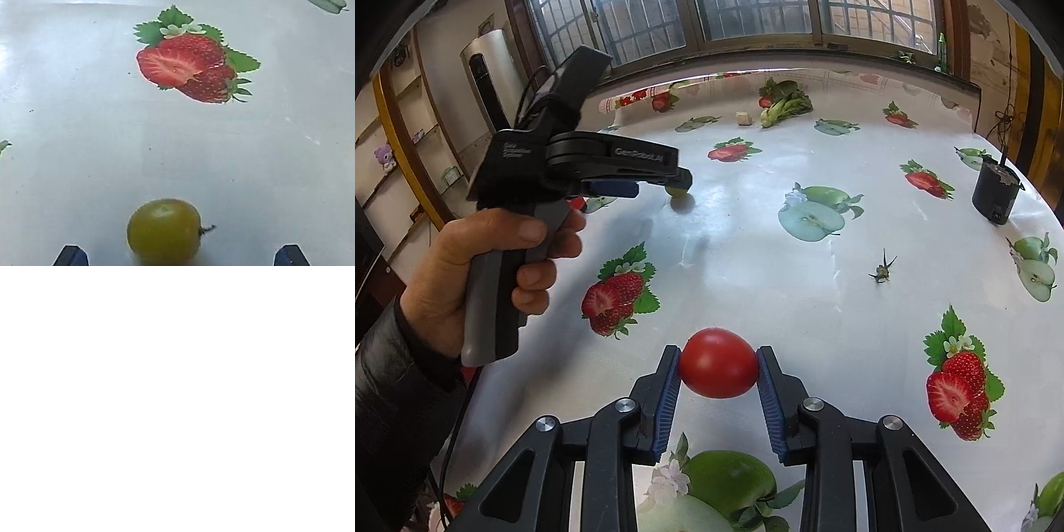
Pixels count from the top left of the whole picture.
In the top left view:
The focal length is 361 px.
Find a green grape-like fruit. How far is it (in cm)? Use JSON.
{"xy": [162, 232], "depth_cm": 12.4}
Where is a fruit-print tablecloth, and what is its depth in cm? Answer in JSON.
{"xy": [82, 125], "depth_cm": 17.2}
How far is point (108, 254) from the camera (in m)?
0.138
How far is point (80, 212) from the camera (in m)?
0.147
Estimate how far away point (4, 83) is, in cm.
17.9
